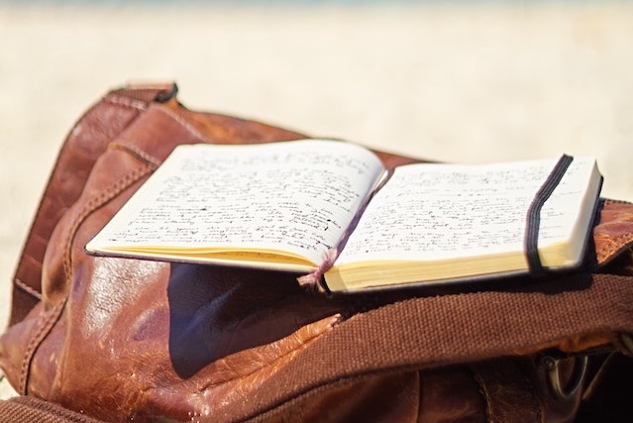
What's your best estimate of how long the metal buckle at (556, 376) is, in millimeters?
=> approx. 47 millimeters
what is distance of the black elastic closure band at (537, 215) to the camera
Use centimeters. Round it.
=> approx. 70 centimeters
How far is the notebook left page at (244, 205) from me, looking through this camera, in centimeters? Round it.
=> approx. 75 centimeters
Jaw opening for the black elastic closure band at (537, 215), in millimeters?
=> approx. 6 millimeters
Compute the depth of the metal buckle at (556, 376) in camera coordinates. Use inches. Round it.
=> approx. 28 inches
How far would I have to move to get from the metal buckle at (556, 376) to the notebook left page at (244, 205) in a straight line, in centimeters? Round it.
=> approx. 18 centimeters
